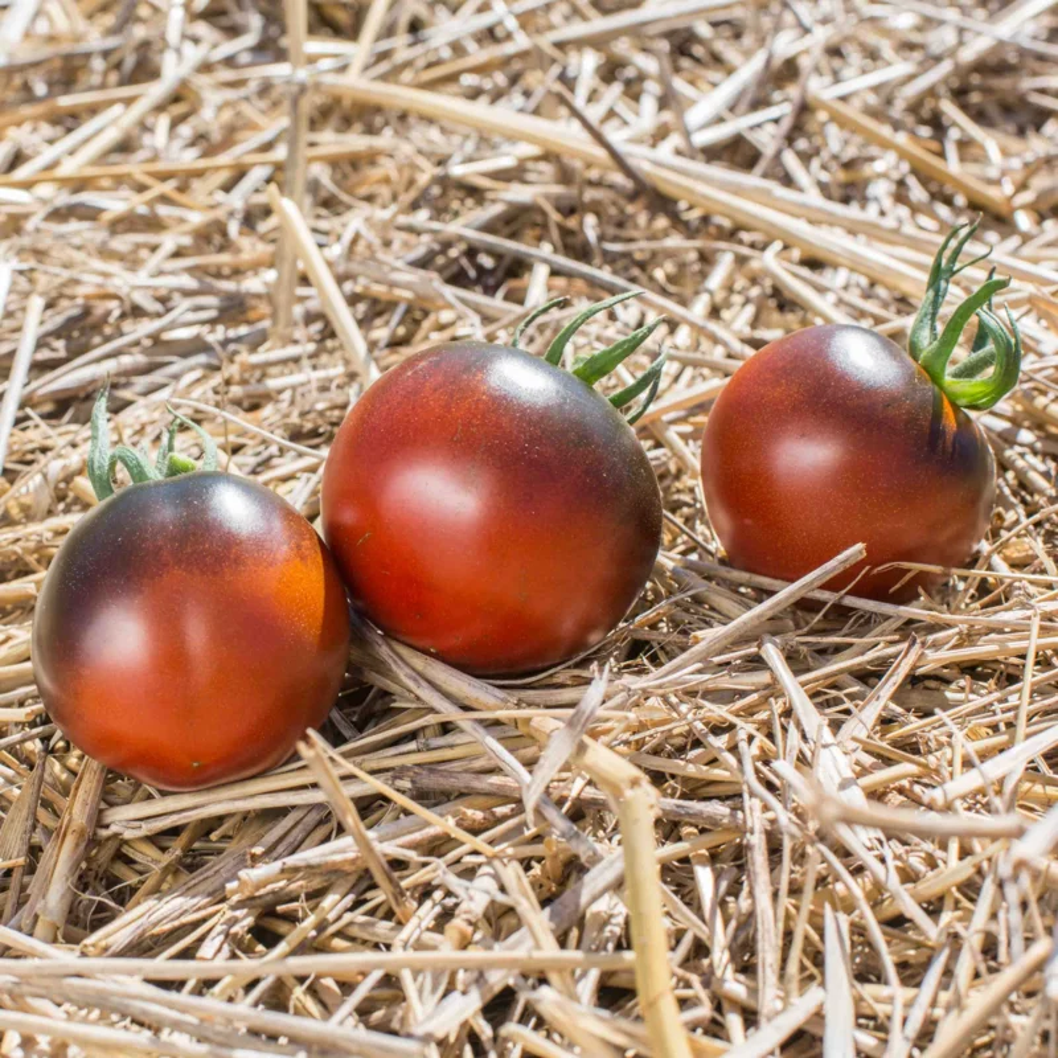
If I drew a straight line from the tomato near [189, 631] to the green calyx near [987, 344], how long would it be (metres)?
approx 0.123 metres

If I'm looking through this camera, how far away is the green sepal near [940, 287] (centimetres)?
Around 27.9 centimetres.

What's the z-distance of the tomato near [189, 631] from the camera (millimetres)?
Its depth is about 244 millimetres.

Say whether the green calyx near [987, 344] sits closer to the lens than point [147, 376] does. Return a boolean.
True

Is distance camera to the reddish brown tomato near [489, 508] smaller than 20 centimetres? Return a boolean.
False

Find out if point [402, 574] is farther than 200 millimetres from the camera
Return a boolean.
True

